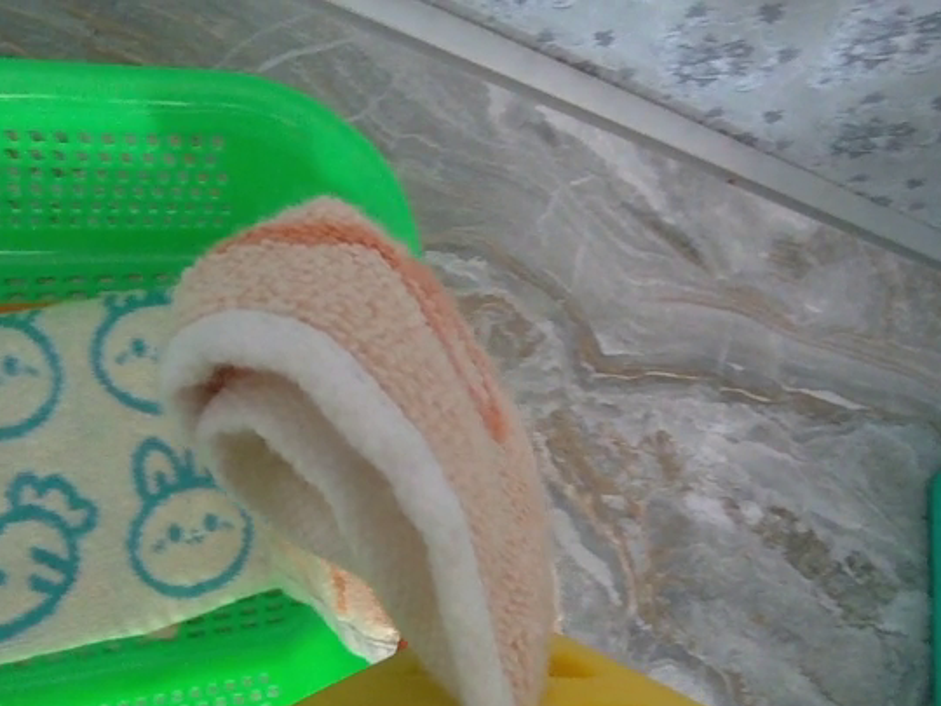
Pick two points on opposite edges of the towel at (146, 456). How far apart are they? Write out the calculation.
True size: about 13.3 cm
Edge pixels: (138, 294), (156, 630)
Apparent size = sqrt((156 - 138)^2 + (630 - 294)^2) = 336 px
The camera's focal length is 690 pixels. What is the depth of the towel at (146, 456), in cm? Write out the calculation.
Depth = focal length * true size / apparent size = 690 * 13.3 / 336 = 27.3 cm
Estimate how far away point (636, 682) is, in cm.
7.6
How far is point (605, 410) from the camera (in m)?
0.386
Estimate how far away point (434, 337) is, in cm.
6.6
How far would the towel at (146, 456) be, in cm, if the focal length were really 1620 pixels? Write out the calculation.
Depth = focal length * true size / apparent size = 1620 * 13.3 / 336 = 64.1 cm
